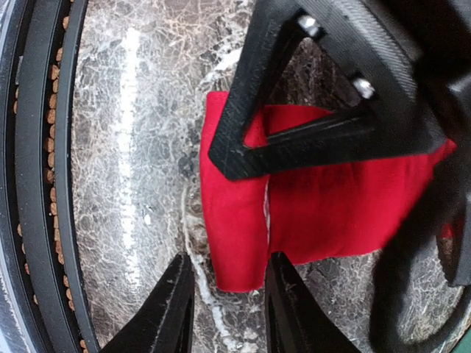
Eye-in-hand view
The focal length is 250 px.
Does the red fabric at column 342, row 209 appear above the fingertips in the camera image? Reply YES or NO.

YES.

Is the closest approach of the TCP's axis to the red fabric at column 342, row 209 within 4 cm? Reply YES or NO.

NO.

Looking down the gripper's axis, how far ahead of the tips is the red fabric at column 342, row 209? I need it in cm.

Approx. 4 cm.

